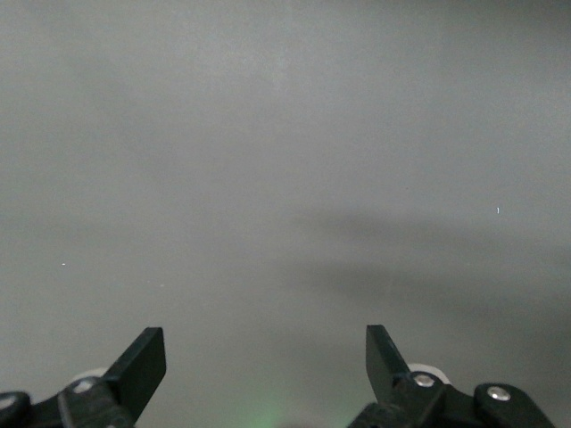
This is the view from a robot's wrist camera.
(1) Work out how far point (234, 144) is from the camera's viewpoint. Report lengths in millimeters. Number only.
Solution: 521
(2) Please tell me the depth of point (212, 329) as seen from the camera. Report lengths in millimeters. Number only.
Solution: 609
(3) Which sits in front relative to the camera, point (322, 347) or point (541, 235)?
Solution: point (541, 235)
(4) Give the 3D distance separating point (322, 347) and point (234, 144). Report lengths in millimeters. Number only.
Solution: 369
